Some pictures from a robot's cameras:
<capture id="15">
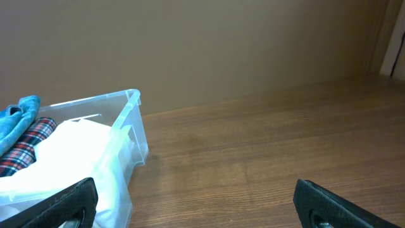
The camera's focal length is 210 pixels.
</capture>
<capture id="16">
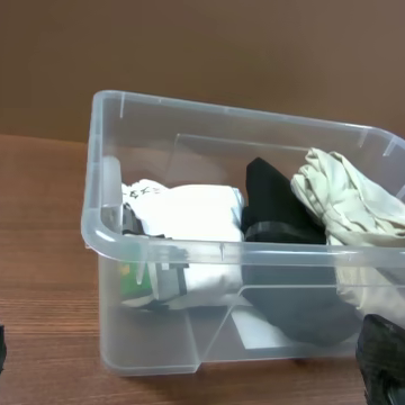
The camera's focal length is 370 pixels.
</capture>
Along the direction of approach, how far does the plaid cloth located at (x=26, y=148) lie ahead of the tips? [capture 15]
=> 7.9 inches in the pointing direction.
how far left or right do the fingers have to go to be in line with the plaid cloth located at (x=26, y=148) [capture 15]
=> For the plaid cloth located at (x=26, y=148): 11.2 inches left.
